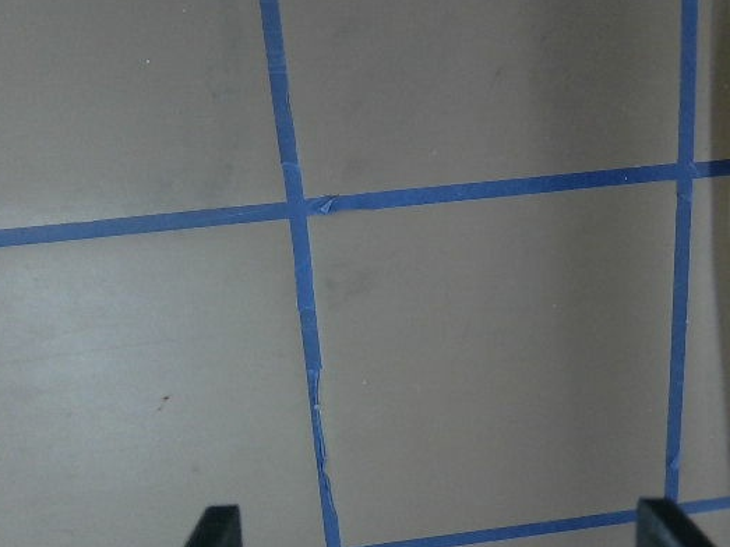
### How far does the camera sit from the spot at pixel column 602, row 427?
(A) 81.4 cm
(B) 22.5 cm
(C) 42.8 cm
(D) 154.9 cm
C

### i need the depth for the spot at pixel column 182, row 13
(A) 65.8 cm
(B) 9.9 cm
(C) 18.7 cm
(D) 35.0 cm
D

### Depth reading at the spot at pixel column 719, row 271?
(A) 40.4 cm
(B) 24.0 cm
A

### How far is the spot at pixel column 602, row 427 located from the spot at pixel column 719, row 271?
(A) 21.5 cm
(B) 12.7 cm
B

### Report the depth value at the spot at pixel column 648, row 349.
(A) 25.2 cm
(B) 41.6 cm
B

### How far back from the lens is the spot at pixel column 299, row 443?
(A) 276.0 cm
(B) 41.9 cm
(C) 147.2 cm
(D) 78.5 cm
B

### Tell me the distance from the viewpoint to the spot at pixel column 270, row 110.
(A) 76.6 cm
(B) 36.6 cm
B

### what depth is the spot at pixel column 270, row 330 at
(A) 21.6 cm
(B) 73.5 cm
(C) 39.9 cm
C

